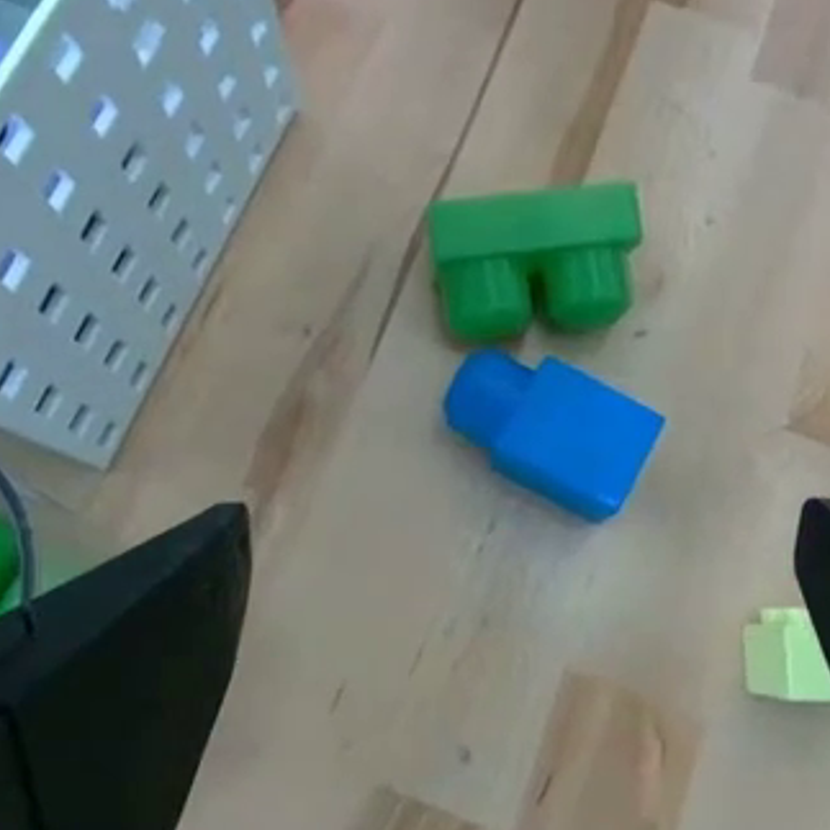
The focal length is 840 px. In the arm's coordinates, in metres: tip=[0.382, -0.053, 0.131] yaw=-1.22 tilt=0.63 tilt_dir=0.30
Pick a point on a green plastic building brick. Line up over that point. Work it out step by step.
Green plastic building brick: at (548, 240)
Spot straight below the gripper: (472, 586)
Error right in the picture ~ 0.020 m
Error up in the picture ~ 0.098 m
Picture right, in the arm's axes = (cos(yaw), sin(yaw)) = (cos(-1.22), sin(-1.22)) = (0.344, -0.939)
Picture up, in the arm's axes = (-sin(yaw), cos(yaw)) = (0.939, 0.344)
Move = error right * picture right + error up * picture up = 0.020 * (0.344, -0.939) + 0.098 * (0.939, 0.344) = (0.099, 0.015) m
Goal = tip + move = (0.382, -0.053) + (0.099, 0.015) = (0.481, -0.038) m
Length of the move = sqrt(0.099**2 + 0.015**2) = 0.100 m
Lined up to begin with (within 0.02 m)? 0.100 >= 0.02, so no
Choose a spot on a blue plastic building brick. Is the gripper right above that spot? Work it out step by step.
Blue plastic building brick: at (566, 432)
Spot straight below the gripper: (472, 586)
Error right in the picture ~ 0.024 m
Error up in the picture ~ 0.039 m
Picture right, in the arm's axes = (cos(yaw), sin(yaw)) = (cos(-1.22), sin(-1.22)) = (0.344, -0.939)
Picture up, in the arm's axes = (-sin(yaw), cos(yaw)) = (0.939, 0.344)
Move = error right * picture right + error up * picture up = 0.024 * (0.344, -0.939) + 0.039 * (0.939, 0.344) = (0.045, -0.009) m
Goal = tip + move = (0.382, -0.053) + (0.045, -0.009) = (0.427, -0.062) m
Length of the move = sqrt(0.045**2 + (-0.009)**2) = 0.046 m
Lined up (within 0.02 m)? 0.046 >= 0.02, so no
